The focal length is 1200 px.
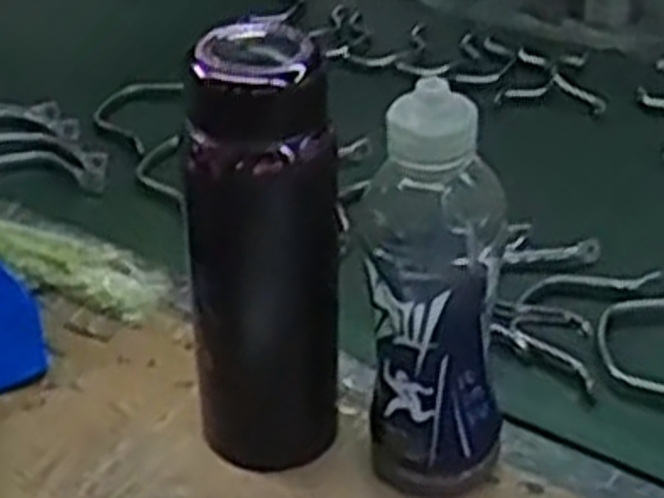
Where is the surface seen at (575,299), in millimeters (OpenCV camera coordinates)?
(150, 31, 750)

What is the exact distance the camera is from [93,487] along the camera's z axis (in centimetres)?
65.8

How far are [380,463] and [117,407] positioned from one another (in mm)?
166

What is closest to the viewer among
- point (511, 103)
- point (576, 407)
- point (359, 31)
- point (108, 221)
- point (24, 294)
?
point (576, 407)

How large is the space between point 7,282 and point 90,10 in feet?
2.083

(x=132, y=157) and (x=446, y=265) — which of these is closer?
(x=446, y=265)

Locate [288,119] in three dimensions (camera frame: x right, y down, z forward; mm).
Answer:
(-21, -62, 576)

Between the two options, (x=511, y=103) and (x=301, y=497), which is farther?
(x=511, y=103)

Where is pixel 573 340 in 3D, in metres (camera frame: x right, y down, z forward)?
(0.143, 0.054, 0.721)

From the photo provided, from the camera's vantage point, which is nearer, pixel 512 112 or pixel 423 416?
pixel 423 416

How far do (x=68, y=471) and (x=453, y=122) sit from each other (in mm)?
295

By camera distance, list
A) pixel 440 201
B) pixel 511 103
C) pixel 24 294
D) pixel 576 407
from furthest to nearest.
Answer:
pixel 511 103
pixel 24 294
pixel 576 407
pixel 440 201

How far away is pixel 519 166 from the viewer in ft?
3.513

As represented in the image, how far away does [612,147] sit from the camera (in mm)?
1028

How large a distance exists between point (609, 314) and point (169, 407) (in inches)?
10.94

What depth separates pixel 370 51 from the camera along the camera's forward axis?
3.778 feet

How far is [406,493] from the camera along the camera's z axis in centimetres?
65.2

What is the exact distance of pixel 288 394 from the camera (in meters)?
0.654

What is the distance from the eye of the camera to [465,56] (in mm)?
1113

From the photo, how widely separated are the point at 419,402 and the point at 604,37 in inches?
27.42

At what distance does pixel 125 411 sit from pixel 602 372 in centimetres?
28.0

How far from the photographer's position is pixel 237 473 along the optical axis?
66.6cm

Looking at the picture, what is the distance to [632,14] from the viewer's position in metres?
1.224
